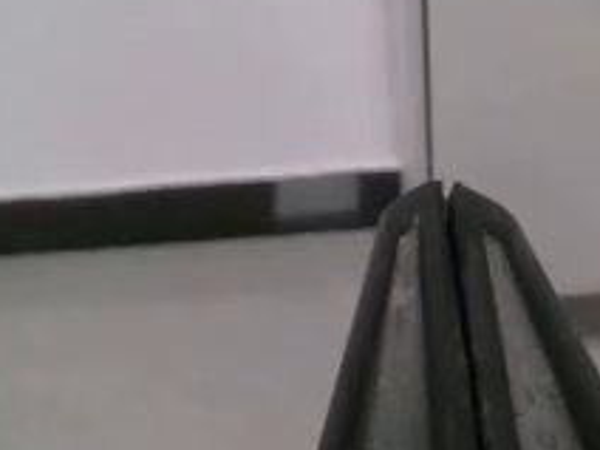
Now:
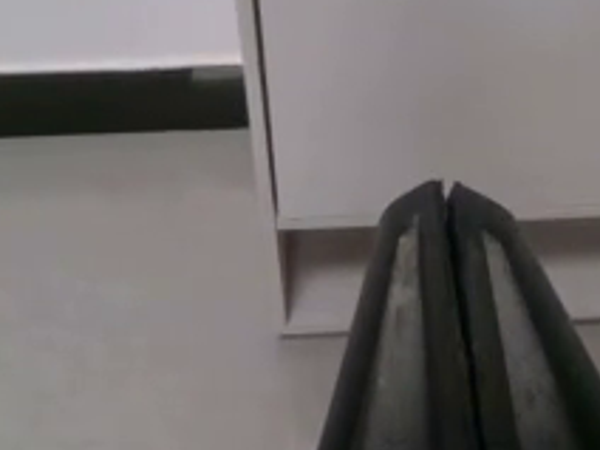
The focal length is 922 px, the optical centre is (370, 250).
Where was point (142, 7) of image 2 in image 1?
[291, 120]
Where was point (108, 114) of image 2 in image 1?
[256, 219]
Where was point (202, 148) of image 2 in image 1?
[342, 247]
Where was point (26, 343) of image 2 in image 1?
[195, 428]
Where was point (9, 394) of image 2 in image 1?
out of view
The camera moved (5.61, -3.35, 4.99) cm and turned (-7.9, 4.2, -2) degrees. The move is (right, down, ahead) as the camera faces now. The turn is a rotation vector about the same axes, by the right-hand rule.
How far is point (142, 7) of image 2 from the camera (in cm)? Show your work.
In image 1: (291, 120)
Lens distortion: small
With the camera's turn undone = (291, 120) rotated by (7.9, -4.2, 2) degrees = (226, -19)
Parallax in x = 226 − 142 = 84 px
Pixels from centre = 226 − 370 = -144 px
Depth = (focal length × move right − pixels from centre × move ahead) ÷ parallax = (922 × 5.61 − (-144) × 4.99) ÷ 84 = (5172.42 − (-718.56)) ÷ 84 = 5890.98 ÷ 84 = 70.1 cm
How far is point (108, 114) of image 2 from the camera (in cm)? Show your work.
In image 1: (256, 219)
Lens distortion: small
With the camera's turn undone = (256, 219) rotated by (7.9, -4.2, 2) degrees = (188, 84)
Parallax in x = 188 − 108 = 80 px
Pixels from centre = 188 − 370 = -182 px
Depth = (focal length × move right − pixels from centre × move ahead) ÷ parallax = (922 × 5.61 − (-182) × 4.99) ÷ 80 = (5172.42 − (-908.18)) ÷ 80 = 6080.6 ÷ 80 = 76.0 cm
